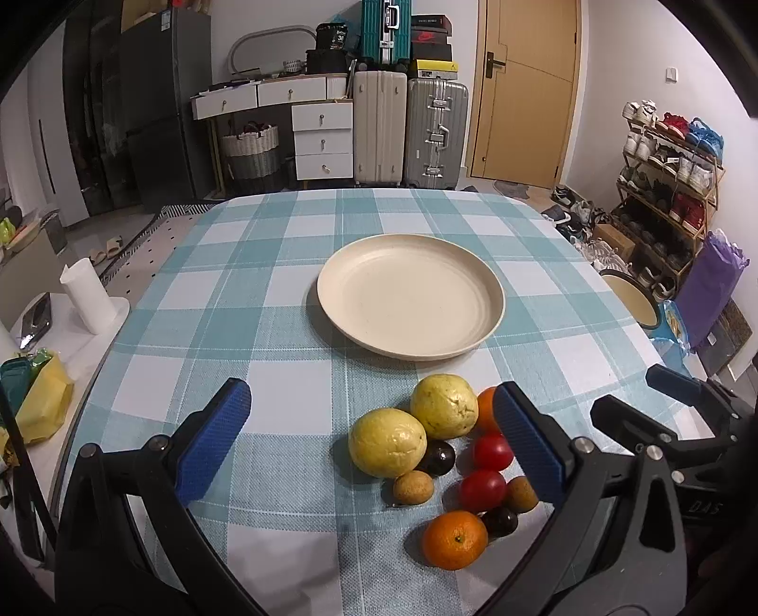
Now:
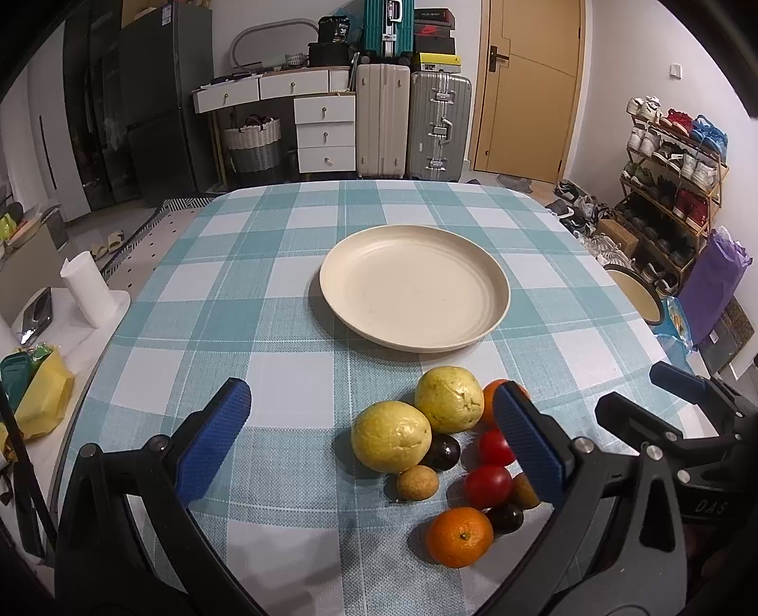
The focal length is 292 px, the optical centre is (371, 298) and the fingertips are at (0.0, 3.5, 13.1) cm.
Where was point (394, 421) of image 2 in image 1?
[390, 428]
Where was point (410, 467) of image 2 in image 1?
[406, 472]
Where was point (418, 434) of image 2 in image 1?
[413, 440]
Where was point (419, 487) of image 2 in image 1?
[415, 492]
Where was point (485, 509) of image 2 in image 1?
[480, 513]
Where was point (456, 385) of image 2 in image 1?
[450, 393]
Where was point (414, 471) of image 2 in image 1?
[410, 476]
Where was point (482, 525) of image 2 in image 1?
[477, 528]
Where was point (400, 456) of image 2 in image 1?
[395, 462]
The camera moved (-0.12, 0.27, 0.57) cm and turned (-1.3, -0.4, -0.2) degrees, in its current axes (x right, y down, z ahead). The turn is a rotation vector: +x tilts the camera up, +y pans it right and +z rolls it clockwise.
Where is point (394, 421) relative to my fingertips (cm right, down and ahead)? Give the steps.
In image 1: (390, 428)
Lens distortion: small
Corrected for the turn = (390, 428) rotated by (1.3, 0.4, 0.2) degrees = (391, 420)
Shift in x = 391 - 394 = -3 px, too small to triangulate
Depth by eye ≈ 16.8 cm
Right of the camera ≈ 1.4 cm
Down from the camera ≈ 7.6 cm
Offset = (right, down, depth) - fingertips = (1.4, 7.6, 16.8) - (0.0, 3.5, 13.1) = (1.4, 4.1, 3.7) cm
Would the fingertips close on that exact spot? no
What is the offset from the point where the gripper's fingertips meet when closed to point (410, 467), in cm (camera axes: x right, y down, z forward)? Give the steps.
In image 1: (406, 472)
Lens distortion: too large to triangulate
Depth by eye ≈ 16.9 cm
Right of the camera ≈ 2.6 cm
Down from the camera ≈ 11.2 cm
Offset = (right, down, depth) - fingertips = (2.6, 11.2, 16.9) - (0.0, 3.5, 13.1) = (2.6, 7.7, 3.8) cm
Would the fingertips close on that exact spot? no
